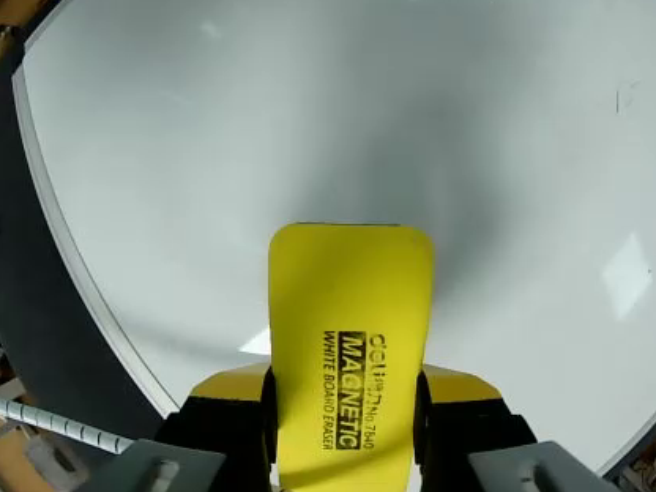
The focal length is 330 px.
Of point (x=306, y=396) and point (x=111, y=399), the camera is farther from point (x=111, y=399).
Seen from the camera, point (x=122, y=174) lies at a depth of 15.6 cm.
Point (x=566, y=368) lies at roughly 15.4 cm from the camera.
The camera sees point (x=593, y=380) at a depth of 15.4 cm.
